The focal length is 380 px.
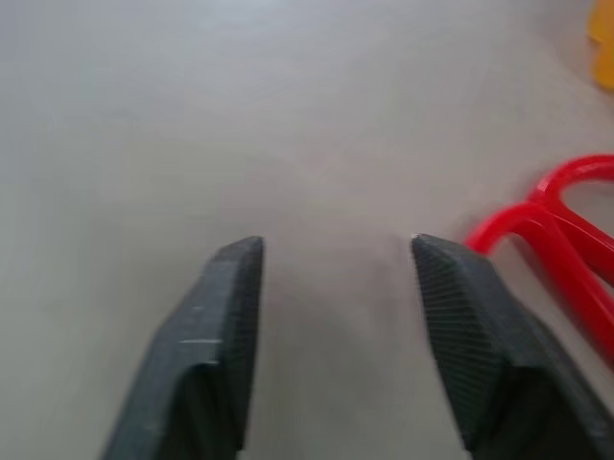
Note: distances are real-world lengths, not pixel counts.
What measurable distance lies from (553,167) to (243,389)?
112mm

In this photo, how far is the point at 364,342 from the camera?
0.088 meters

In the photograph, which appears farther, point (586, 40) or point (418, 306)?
point (586, 40)

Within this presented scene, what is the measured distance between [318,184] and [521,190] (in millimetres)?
61

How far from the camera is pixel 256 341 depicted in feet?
0.274

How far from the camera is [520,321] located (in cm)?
6.3

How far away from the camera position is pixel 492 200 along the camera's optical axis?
112 mm

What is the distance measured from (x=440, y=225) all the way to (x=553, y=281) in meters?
0.040

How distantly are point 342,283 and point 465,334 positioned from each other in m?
0.037

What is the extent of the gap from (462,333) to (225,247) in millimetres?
56

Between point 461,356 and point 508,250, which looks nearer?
point 461,356

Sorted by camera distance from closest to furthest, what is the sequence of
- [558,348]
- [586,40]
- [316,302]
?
[558,348] → [316,302] → [586,40]

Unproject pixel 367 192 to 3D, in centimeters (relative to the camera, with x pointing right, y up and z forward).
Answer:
(1.9, 1.2, 11.6)

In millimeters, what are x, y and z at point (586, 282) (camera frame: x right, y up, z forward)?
(77, -14, 103)

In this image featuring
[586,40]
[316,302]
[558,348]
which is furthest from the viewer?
[586,40]

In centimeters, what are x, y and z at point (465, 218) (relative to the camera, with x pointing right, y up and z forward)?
(4.6, 0.4, 10.9)

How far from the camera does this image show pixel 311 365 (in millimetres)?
81

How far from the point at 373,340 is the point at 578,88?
0.125m

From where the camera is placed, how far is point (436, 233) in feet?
0.352

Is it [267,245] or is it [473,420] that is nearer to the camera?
[473,420]

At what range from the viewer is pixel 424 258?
9.8 centimetres

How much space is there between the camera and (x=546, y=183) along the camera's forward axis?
11.5 centimetres

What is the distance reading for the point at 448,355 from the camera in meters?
0.075
